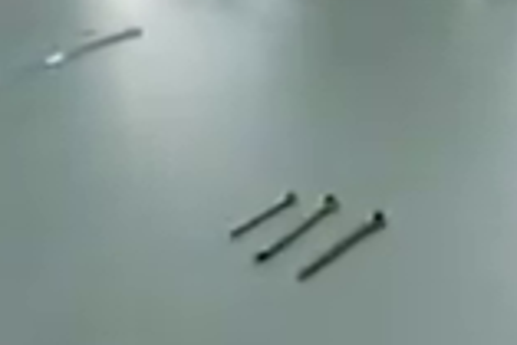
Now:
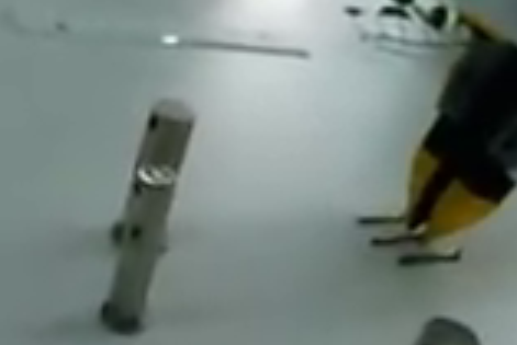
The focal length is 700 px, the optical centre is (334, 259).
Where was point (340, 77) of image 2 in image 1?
[188, 39]
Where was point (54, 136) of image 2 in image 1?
out of view
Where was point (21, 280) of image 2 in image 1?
out of view
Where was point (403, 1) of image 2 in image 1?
out of view
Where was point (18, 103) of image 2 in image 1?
out of view
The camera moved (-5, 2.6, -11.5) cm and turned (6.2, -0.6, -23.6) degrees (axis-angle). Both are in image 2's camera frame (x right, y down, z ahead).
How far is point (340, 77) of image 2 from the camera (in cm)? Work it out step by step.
Same point in image 1: (188, 39)
Lens distortion: too large to triangulate
Depth by eye ~ 63.3 cm
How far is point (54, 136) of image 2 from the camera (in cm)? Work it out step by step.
Same point in image 1: out of view, so can't triangulate
Depth by eye ~ 35.3 cm
